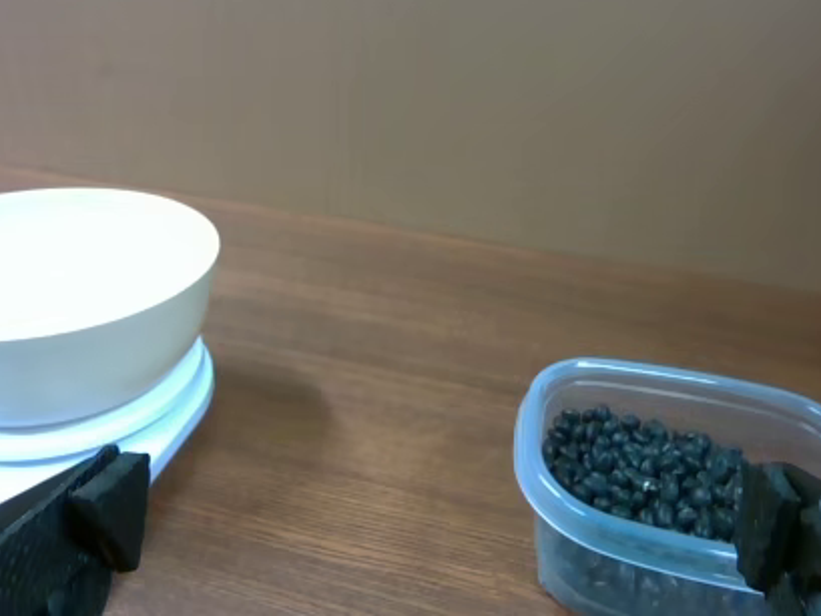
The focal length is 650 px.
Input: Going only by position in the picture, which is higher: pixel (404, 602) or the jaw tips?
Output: The jaw tips are higher in the picture.
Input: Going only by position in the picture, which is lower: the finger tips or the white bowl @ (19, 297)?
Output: In the picture, the finger tips appear lower than the white bowl @ (19, 297).
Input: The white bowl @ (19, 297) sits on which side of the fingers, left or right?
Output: Left!
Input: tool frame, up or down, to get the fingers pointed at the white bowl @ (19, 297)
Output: Move down.
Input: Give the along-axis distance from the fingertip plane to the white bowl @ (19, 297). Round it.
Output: About 26 cm, forward only.
